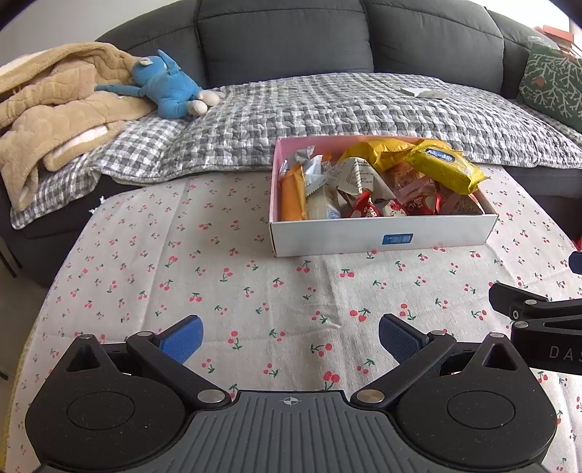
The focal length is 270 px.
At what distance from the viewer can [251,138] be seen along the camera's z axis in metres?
0.419

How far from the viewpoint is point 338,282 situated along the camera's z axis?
9.73 inches

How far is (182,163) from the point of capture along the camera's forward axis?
1.371 feet

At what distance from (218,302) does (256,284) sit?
42 millimetres

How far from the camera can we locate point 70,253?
329mm

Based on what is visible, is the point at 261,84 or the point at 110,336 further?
the point at 261,84

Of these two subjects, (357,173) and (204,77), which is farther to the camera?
(204,77)

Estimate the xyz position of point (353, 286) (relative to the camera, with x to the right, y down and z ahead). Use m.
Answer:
(0.056, 0.032, 0.243)

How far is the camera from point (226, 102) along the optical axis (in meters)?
0.604

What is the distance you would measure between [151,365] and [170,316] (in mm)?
191

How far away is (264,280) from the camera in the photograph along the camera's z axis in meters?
0.269

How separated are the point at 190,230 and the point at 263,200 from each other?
10.6cm

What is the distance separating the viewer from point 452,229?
247mm

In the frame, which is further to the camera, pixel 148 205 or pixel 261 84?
pixel 261 84

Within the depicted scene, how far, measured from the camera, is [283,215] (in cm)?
28.7

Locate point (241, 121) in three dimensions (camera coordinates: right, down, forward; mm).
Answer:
(-90, -234, 443)

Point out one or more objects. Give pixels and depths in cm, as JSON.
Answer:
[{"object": "snack box", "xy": [382, 238], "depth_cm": 25.8}, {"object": "sofa", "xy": [284, 40], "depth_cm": 66.7}, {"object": "cherry-print table", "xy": [218, 262], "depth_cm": 29.1}]

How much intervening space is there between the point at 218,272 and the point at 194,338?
0.164 metres
